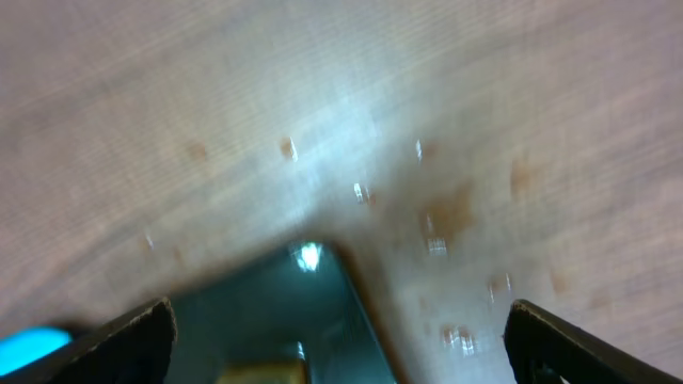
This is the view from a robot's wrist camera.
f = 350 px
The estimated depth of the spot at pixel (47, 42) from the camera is 23.6 centimeters.
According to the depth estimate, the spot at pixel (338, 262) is 22.2 centimeters from the camera.
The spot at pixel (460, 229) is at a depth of 21.3 centimeters.
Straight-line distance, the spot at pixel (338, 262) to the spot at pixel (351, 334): 4.8 centimeters.
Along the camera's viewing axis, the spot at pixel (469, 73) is 20.6 centimeters out.
